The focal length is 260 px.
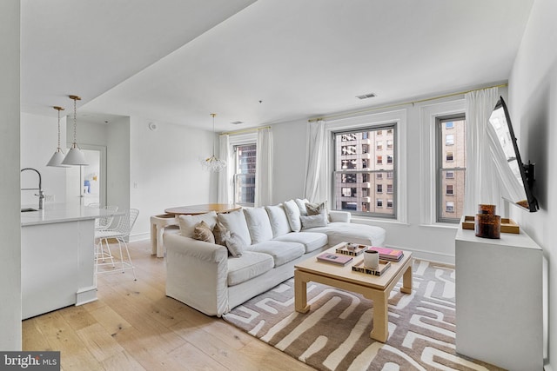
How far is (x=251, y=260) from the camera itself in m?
2.73

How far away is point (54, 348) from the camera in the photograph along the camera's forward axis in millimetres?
1967

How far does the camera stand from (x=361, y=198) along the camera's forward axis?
5004 millimetres

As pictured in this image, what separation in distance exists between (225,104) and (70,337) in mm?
3648

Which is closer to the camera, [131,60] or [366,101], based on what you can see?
[131,60]

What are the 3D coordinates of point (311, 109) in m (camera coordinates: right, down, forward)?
(0.61, -1.41, 4.84)

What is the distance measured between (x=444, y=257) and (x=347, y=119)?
282cm

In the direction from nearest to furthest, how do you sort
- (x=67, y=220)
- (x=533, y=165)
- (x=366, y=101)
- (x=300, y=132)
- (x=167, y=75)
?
(x=533, y=165)
(x=67, y=220)
(x=167, y=75)
(x=366, y=101)
(x=300, y=132)

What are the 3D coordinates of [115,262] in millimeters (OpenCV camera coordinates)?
(-2506, 1190, 4004)

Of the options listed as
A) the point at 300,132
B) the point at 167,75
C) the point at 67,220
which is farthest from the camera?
the point at 300,132

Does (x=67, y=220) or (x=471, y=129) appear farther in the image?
(x=471, y=129)

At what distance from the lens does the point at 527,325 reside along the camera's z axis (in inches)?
65.9

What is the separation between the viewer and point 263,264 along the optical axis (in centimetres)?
277

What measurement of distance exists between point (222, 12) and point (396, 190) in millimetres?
3969

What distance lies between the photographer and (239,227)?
3281 millimetres

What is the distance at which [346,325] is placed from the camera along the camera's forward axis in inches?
88.4

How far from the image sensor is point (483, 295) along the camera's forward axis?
1.79 m

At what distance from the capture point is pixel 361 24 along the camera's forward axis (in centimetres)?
220

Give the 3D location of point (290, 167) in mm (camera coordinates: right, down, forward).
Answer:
(259, -403, 5754)

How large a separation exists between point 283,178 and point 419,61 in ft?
11.7

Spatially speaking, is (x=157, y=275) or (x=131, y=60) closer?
(x=131, y=60)

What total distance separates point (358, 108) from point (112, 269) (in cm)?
470

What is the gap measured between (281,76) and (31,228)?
3045 mm
